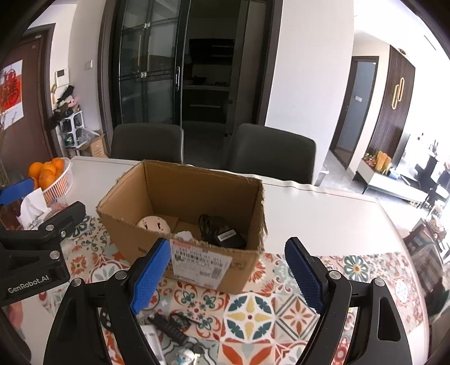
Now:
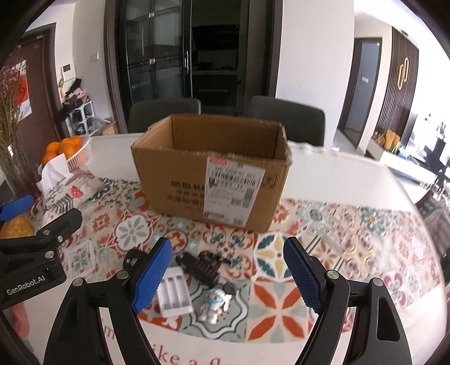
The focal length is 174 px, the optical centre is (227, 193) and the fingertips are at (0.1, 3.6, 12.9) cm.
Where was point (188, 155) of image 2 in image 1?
[150, 233]
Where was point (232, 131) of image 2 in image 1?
[207, 184]
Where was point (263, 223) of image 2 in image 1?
[235, 288]
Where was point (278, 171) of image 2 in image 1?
[247, 259]
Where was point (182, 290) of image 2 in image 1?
[154, 346]
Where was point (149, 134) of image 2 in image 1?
[118, 187]
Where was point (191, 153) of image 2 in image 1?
[154, 229]
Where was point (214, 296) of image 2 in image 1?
[183, 356]
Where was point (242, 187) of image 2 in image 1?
[210, 265]
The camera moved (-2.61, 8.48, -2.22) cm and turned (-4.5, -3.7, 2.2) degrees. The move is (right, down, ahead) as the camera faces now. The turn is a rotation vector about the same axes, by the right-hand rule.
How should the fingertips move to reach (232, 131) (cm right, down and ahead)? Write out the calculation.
Match in image 1: (207, 184)
Lens distortion: too large to triangulate
Depth ≈ 33.1 cm
Right of the camera ≈ 0.9 cm
Down from the camera ≈ -12.4 cm
From the fingertips = (right, down, depth) - fingertips = (0.9, -12.4, 33.1) - (0.1, 3.6, 12.9) = (0.8, -16.0, 20.2) cm
Is that point where the fingertips would close? no
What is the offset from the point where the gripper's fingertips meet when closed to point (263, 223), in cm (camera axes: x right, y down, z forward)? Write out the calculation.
Match in image 1: (235, 288)
Lens distortion: too large to triangulate
Depth ≈ 28.5 cm
Right of the camera ≈ 6.0 cm
Down from the camera ≈ 5.1 cm
From the fingertips = (right, down, depth) - fingertips = (6.0, 5.1, 28.5) - (0.1, 3.6, 12.9) = (5.9, 1.5, 15.6) cm
Is that point where the fingertips would close? no
